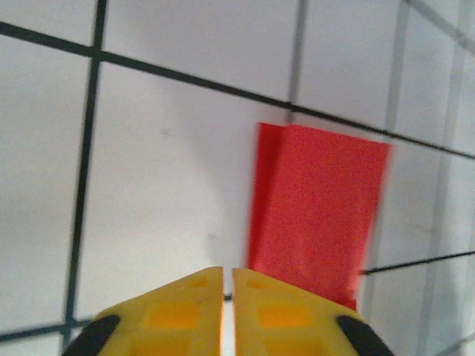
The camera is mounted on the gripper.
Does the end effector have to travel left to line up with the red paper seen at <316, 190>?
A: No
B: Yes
A
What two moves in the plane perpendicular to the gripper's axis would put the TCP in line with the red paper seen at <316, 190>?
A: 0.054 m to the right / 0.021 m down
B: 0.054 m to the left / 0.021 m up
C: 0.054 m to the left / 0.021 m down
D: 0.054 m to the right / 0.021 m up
A
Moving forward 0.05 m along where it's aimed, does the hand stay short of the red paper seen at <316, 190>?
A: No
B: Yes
B
